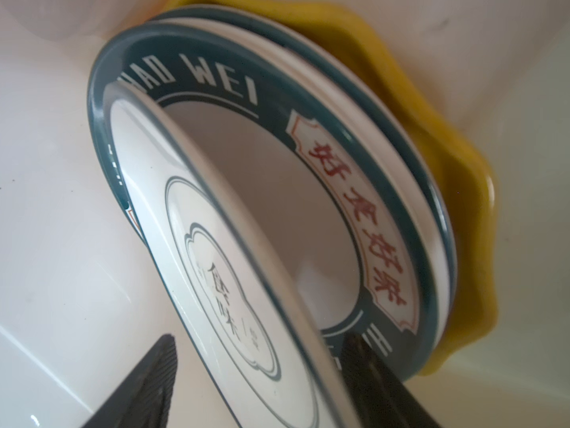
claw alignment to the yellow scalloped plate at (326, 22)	0.020 m to the right, then 0.094 m up
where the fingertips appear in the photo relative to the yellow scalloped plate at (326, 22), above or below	below
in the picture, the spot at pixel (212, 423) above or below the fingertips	below
